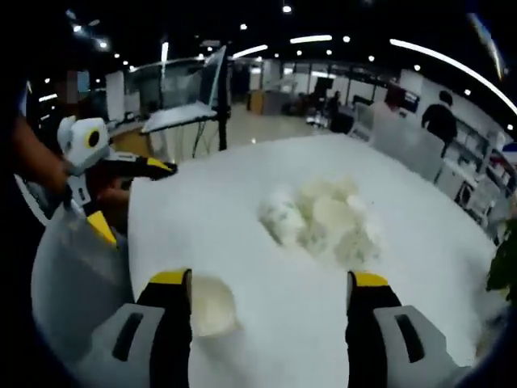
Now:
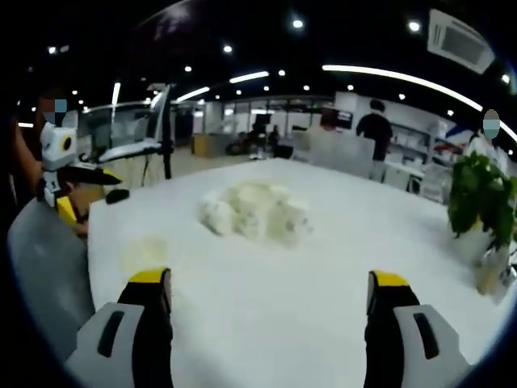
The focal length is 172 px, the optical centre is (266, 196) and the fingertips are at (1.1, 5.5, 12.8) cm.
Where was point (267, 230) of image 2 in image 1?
[335, 248]
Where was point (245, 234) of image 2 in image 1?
[310, 247]
